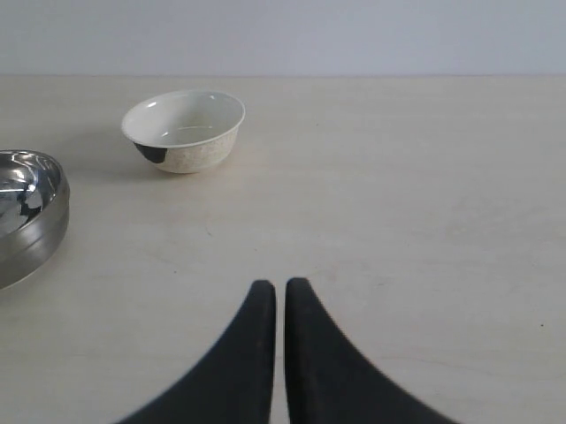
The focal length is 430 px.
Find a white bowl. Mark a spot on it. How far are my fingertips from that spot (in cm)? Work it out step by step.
Where the fingertips would meet: pixel (279, 310), depth ≈ 12.0 cm
White bowl: pixel (183, 132), depth ≈ 50.3 cm
Forward = object depth − fingertip depth = 50.3 − 12.0 = 38.3 cm
Right of the fingertips ≈ -11.3 cm
Down from the fingertips ≈ -10.4 cm
Distance = √(forward² + right² + down²) = √(38.3² + (-11.3)² + (-10.4)²) = 41.3 cm
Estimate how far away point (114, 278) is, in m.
0.352
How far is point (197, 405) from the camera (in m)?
0.063
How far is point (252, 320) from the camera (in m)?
0.091
